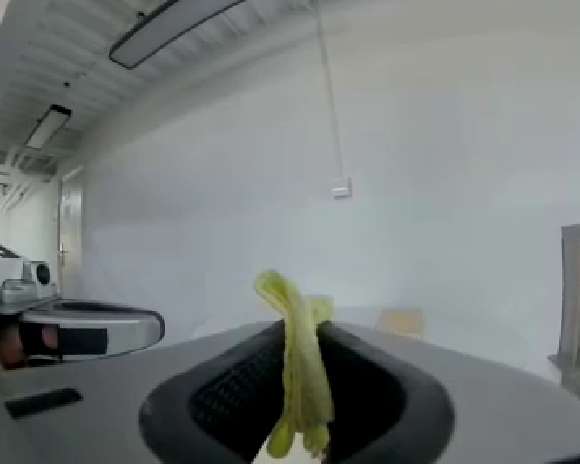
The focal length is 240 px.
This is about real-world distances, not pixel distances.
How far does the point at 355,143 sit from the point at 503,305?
3.370 ft

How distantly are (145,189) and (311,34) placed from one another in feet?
5.50

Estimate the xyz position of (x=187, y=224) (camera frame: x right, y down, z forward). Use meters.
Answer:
(-0.690, -0.039, 1.596)

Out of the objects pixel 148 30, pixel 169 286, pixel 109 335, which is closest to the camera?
pixel 109 335

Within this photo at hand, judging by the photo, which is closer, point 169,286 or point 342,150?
point 342,150

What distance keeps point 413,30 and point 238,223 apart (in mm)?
1483

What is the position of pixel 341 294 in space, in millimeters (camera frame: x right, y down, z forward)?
(244, 306, 1170)

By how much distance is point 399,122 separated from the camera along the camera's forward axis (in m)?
1.03

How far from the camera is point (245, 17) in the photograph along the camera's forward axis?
1290 mm

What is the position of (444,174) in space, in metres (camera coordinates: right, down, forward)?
(0.695, -0.245, 0.957)

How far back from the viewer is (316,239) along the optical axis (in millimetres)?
1219

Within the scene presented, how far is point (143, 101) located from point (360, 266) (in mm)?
2302

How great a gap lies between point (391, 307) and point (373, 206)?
0.47 m

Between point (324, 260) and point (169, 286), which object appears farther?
point (169, 286)

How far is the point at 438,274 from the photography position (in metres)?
0.98

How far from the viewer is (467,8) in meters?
0.82

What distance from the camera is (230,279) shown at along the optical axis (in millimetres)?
1443

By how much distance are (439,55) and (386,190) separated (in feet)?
2.55

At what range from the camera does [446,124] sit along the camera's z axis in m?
0.94

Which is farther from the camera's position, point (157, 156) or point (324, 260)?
point (157, 156)

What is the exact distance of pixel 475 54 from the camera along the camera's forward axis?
2.754 feet

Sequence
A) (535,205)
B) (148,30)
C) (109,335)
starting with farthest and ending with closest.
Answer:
(148,30)
(535,205)
(109,335)

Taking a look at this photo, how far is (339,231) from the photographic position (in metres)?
1.17
